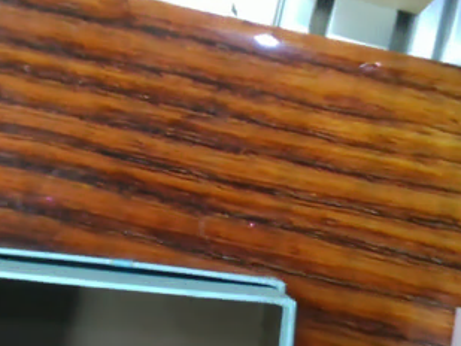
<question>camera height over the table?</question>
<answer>32.4 centimetres</answer>
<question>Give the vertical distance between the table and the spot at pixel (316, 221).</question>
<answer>0.0 centimetres</answer>
